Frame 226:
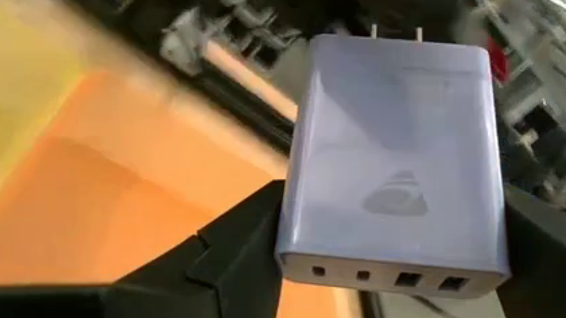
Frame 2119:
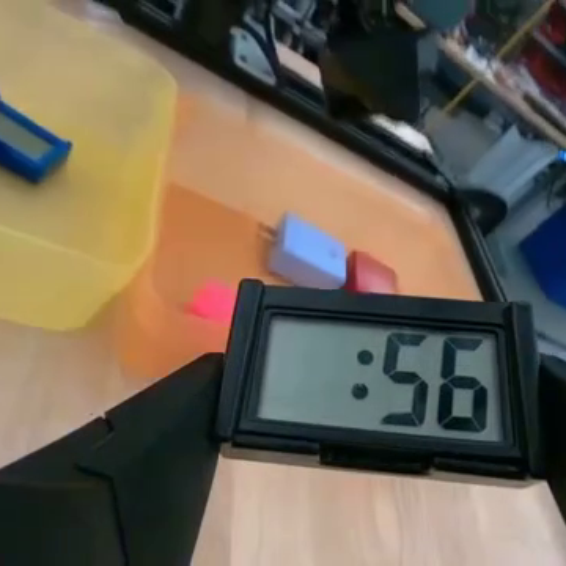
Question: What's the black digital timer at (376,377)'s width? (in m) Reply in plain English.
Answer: Best guess: 0.033 metres.

